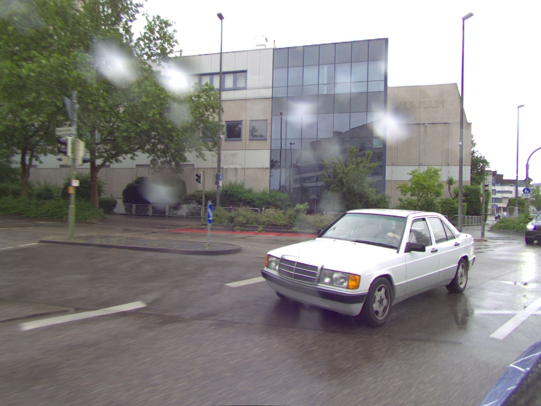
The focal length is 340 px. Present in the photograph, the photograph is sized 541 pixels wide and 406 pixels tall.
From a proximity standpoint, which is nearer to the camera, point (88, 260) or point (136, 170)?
point (88, 260)

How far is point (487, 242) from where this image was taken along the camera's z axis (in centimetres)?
1569

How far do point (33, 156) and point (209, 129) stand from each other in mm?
12615

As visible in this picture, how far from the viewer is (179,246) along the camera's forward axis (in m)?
9.06

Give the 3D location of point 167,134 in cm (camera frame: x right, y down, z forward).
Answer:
(-595, -379, 1900)

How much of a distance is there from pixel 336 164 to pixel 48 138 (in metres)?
20.1

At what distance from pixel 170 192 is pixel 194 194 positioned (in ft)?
6.98

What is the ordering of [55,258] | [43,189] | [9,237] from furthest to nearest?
[43,189], [9,237], [55,258]

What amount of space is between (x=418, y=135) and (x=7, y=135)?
39.0m

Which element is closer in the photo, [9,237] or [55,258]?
[55,258]

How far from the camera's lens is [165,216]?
86.6 ft

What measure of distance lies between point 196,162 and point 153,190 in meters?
6.76

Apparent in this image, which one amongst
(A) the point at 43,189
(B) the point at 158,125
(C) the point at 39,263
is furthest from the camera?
(A) the point at 43,189

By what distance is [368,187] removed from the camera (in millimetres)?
23737

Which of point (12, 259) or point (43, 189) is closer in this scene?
point (12, 259)

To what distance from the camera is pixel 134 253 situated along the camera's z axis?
327 inches

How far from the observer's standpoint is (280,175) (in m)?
30.5

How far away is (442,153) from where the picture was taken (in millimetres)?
39170

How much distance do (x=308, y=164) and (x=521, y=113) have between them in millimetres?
24879

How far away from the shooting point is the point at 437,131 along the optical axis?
39345mm

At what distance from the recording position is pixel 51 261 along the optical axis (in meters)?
7.19

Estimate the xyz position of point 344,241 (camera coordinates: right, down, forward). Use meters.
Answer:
(1.07, 0.54, 4.99)

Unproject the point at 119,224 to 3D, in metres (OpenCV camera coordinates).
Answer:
(-8.83, 1.20, 19.10)
